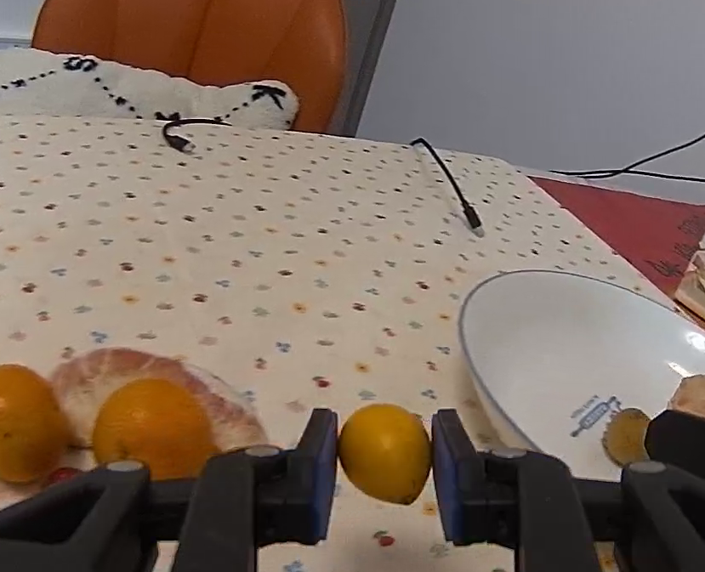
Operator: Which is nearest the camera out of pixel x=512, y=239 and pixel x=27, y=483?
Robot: Pixel x=27, y=483.
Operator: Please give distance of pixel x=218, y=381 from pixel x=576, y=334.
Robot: I get 21.3 centimeters.
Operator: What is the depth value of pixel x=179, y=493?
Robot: Maybe 9.9 centimeters.
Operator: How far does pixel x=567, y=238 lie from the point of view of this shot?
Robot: About 53.1 centimeters.
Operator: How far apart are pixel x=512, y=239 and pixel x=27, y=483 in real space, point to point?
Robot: It's about 40.6 centimeters.
